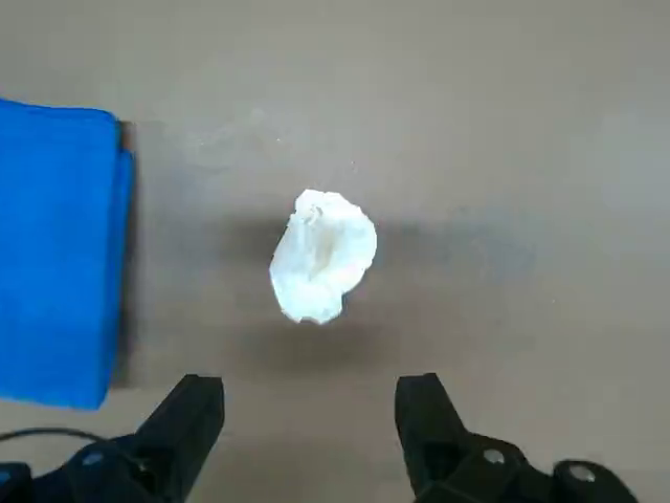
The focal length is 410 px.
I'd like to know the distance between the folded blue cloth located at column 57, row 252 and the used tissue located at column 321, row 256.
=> They're about 158 millimetres apart.
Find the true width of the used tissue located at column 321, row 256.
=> Somewhere near 59 millimetres.
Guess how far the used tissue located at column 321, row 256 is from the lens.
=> Roughly 256 millimetres.
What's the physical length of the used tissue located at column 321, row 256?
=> About 83 millimetres, I think.
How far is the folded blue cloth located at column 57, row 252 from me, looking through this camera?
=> 239 millimetres.
